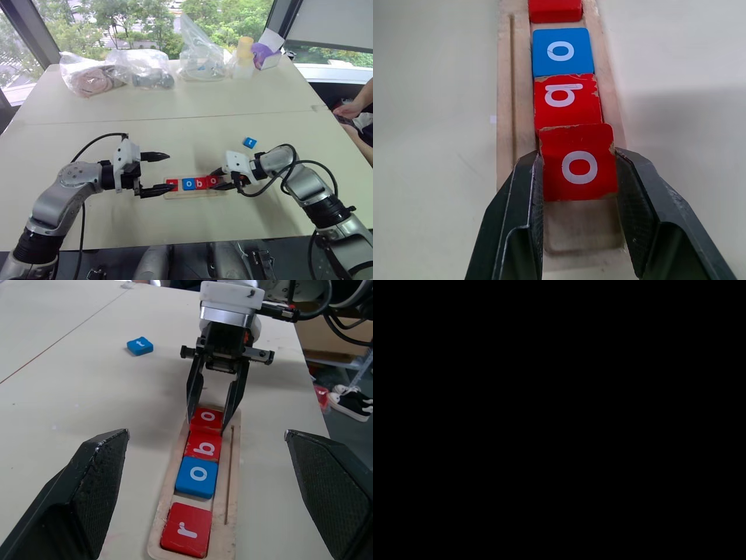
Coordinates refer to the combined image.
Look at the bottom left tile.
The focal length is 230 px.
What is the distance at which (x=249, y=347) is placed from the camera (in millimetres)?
220

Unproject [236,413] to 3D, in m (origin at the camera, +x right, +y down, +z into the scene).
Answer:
(0.057, -0.008, 0.261)

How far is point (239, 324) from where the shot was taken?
0.605 ft

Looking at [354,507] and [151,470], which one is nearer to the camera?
[354,507]

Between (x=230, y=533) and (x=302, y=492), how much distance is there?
0.096 metres

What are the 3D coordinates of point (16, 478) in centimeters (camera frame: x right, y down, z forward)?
(-14.1, 4.8, 18.7)

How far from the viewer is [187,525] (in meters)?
0.161

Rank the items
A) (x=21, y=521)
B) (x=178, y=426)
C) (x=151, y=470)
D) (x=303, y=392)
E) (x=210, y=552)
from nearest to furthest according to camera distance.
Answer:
1. (x=21, y=521)
2. (x=210, y=552)
3. (x=151, y=470)
4. (x=178, y=426)
5. (x=303, y=392)

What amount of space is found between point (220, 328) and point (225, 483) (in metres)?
0.140

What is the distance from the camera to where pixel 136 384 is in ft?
0.950

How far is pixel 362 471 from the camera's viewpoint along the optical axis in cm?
6.4

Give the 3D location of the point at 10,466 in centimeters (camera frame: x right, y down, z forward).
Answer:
(-15.1, 4.0, 19.4)

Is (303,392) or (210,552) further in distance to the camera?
(303,392)

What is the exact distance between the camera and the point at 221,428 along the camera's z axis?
0.745ft

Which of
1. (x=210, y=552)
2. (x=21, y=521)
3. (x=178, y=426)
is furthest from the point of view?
(x=178, y=426)

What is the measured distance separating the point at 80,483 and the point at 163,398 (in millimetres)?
217

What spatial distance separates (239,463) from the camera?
21.2 cm

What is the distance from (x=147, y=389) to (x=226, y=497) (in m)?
0.163

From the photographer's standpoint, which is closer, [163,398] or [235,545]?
[235,545]

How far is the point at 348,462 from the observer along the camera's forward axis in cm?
6.8

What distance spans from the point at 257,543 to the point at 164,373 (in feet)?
0.752

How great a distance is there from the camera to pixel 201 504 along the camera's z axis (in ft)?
0.588

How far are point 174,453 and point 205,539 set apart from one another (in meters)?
0.082
